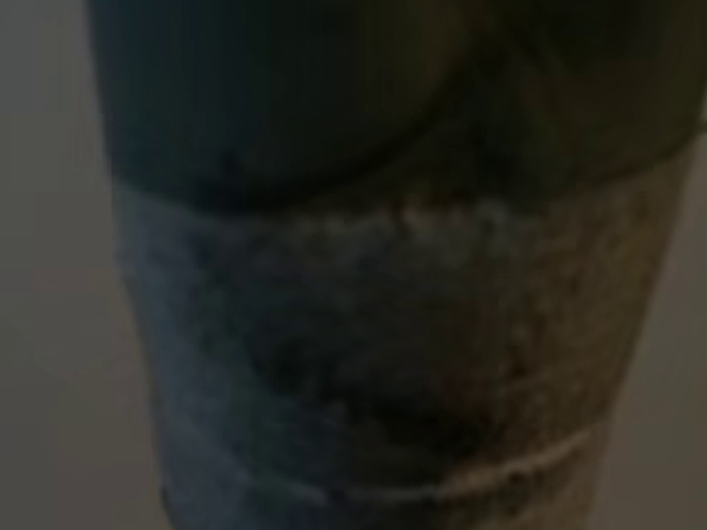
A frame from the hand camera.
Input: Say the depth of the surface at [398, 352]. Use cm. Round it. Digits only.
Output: 6
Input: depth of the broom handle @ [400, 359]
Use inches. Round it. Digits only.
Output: 2
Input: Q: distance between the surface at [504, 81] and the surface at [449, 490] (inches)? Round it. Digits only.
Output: 1
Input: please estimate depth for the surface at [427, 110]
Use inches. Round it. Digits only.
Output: 2
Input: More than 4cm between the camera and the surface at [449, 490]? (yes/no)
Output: Yes.
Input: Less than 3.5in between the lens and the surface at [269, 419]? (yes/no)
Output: Yes.
